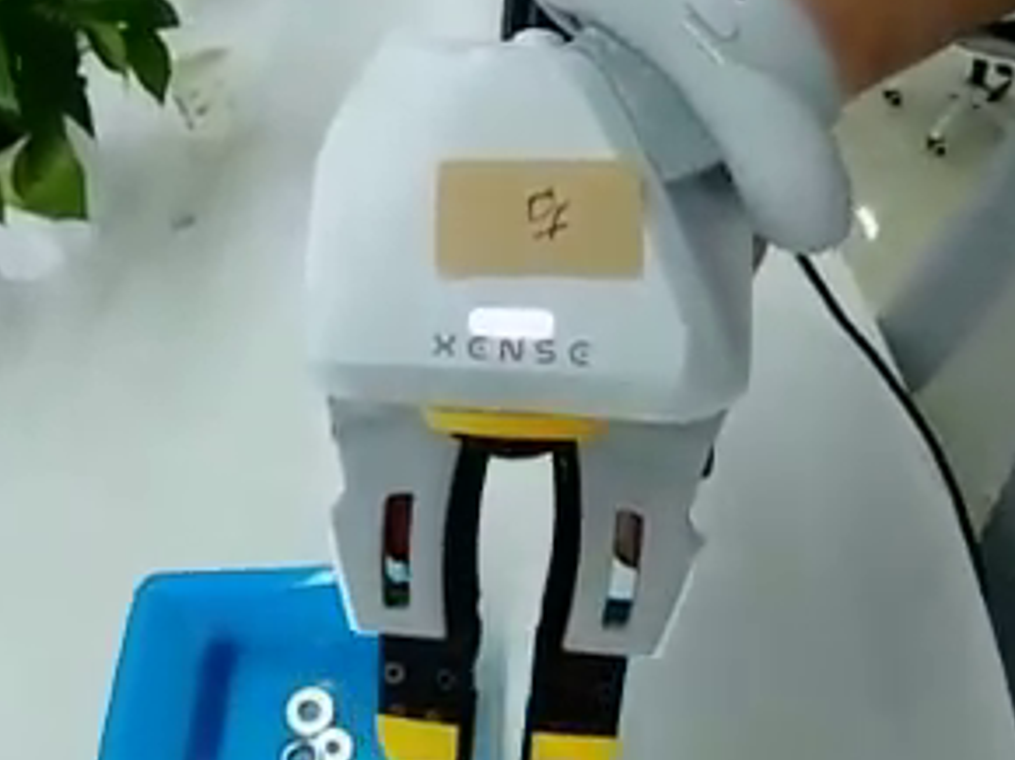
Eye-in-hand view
### Report the depth value at the tan label.
Looks like 9.0 cm.

### What's the biggest dimension of the tan label?
2.6 cm.

